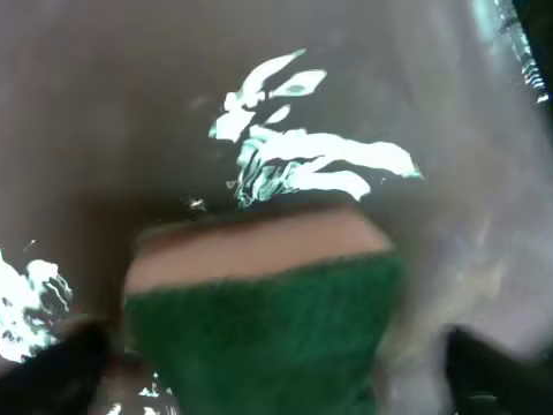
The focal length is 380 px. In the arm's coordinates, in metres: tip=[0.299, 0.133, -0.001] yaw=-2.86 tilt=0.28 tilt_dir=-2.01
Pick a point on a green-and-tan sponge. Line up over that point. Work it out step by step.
Green-and-tan sponge: at (262, 306)
Going straight down, the gripper lands at: (264, 325)
Offset right in the image ≈ -0.005 m
Offset up in the image ≈ 0.020 m
Image right, in the arm's axes = (cos(yaw), sin(yaw)) = (cos(-2.86), sin(-2.86)) = (-0.961, -0.278)
Image up, in the arm's axes = (-sin(yaw), cos(yaw)) = (0.278, -0.961)
Move = offset right × image right + offset up × image up = -0.005 × (-0.961, -0.278) + 0.020 × (0.278, -0.961) = (0.010, -0.018) m
Target = tip + move = (0.299, 0.133) + (0.010, -0.018) = (0.309, 0.115) m
Distance to move = √(0.010² + (-0.018)²) = 0.021 m
Lined up to begin with (within 0.02 m)? 0.021 ≥ 0.02, so no
